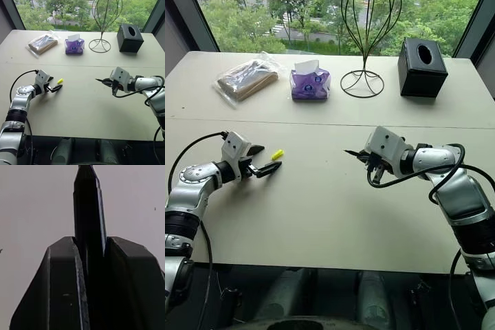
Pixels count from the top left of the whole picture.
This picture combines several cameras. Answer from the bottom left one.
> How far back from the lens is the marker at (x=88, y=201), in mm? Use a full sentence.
The camera sees the marker at (x=88, y=201) at a depth of 97 millimetres.
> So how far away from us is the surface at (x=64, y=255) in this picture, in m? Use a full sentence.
Looking through the camera, the surface at (x=64, y=255) is about 0.080 metres away.
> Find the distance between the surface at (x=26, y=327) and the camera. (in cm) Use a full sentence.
From the viewpoint of this photo, the surface at (x=26, y=327) is 6.3 centimetres away.
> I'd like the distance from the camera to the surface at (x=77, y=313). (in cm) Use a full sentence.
The surface at (x=77, y=313) appears at a camera distance of 6.4 centimetres.
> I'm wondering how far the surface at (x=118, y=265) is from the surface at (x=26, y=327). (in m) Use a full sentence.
The vector from the surface at (x=26, y=327) to the surface at (x=118, y=265) has a length of 0.026 metres.
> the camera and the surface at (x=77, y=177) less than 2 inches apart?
nope
